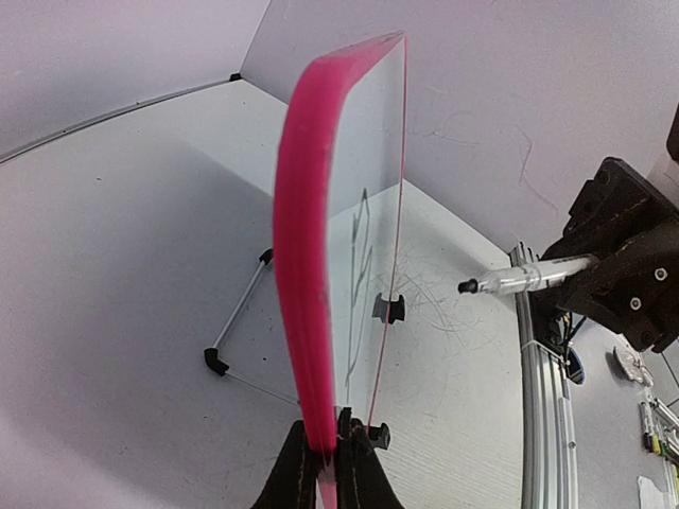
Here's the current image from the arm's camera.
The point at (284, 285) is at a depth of 49 mm.
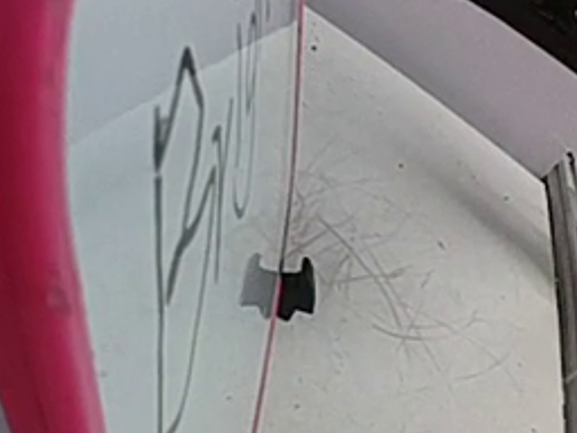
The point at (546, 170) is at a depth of 792 mm.
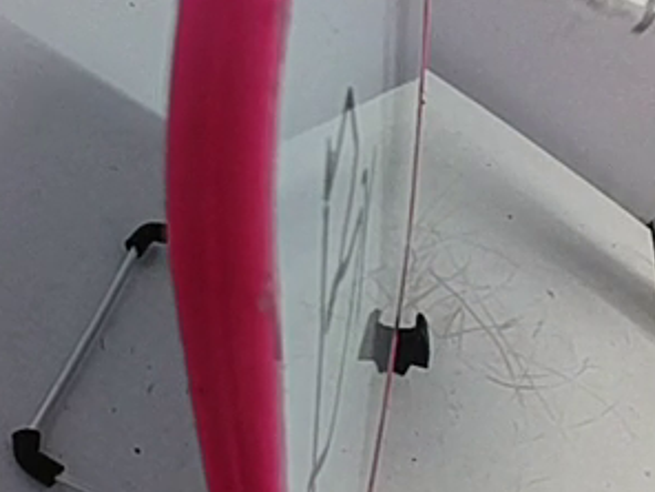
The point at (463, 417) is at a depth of 425 mm.
